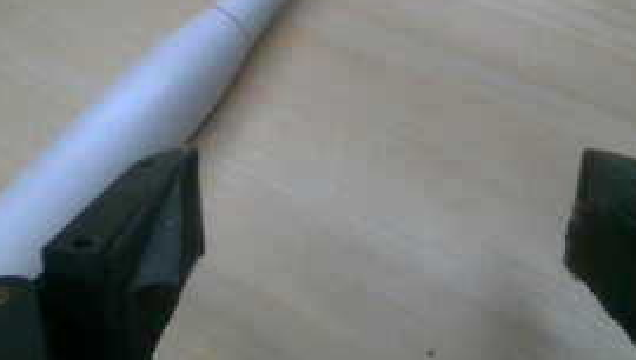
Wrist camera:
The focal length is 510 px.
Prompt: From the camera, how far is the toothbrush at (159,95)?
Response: 136 mm

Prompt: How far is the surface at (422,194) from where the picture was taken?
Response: 139 mm

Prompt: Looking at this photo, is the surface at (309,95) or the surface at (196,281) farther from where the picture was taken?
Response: the surface at (309,95)

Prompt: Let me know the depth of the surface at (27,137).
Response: 154 mm

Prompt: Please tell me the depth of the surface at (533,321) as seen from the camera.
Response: 124 mm

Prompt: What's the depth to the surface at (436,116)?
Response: 148 mm

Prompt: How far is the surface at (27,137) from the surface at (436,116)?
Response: 121 mm

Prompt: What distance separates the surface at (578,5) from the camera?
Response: 161 mm

